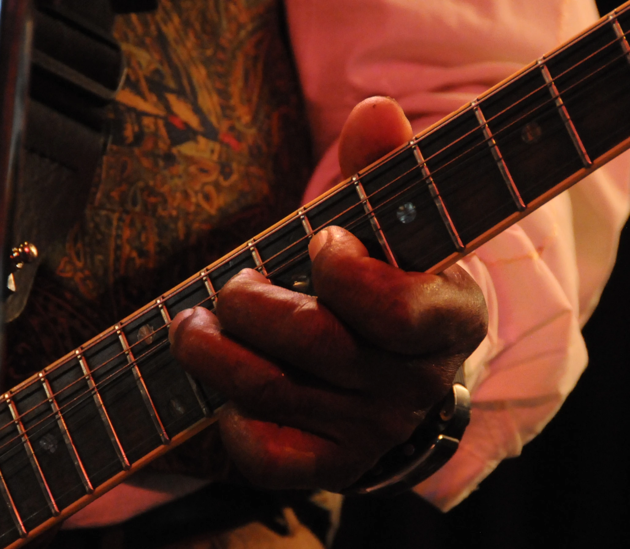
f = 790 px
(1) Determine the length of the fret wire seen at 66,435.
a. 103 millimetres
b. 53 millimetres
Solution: b
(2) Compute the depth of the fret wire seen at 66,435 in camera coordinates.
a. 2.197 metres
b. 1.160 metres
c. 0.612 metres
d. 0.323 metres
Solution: d
